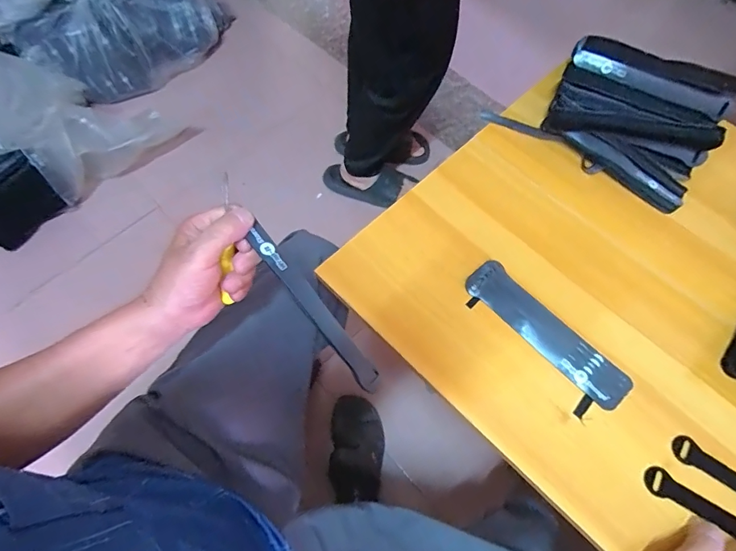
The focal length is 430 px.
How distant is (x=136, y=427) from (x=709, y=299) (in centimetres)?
70.3

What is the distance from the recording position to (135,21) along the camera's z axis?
45.50 inches

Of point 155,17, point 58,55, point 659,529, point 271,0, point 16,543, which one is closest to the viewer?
point 16,543

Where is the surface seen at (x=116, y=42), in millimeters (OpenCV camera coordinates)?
(-640, -593, 1108)

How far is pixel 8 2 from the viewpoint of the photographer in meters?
1.052

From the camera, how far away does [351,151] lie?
1024mm

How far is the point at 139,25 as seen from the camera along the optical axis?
1183 mm

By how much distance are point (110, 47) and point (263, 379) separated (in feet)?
3.476

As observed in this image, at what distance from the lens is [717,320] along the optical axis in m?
0.534

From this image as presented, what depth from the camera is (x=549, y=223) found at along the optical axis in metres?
0.575

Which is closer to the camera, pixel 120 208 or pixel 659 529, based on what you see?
pixel 659 529

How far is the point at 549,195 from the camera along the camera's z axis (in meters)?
0.575

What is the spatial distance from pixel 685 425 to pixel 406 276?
328 mm

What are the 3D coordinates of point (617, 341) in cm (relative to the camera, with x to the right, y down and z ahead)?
(28.1, 7.4, 49.0)

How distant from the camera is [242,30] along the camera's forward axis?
1388 mm

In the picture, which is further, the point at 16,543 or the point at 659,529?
the point at 659,529

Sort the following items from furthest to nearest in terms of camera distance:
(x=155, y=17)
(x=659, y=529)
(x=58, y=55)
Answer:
(x=155, y=17) → (x=58, y=55) → (x=659, y=529)

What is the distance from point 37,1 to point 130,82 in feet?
0.816

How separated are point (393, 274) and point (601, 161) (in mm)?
323

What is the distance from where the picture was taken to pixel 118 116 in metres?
1.180

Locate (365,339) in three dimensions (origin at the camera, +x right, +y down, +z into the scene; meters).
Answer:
(-0.006, 0.142, 0.965)

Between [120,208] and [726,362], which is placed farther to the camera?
[120,208]

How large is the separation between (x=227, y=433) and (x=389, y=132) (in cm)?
67.6
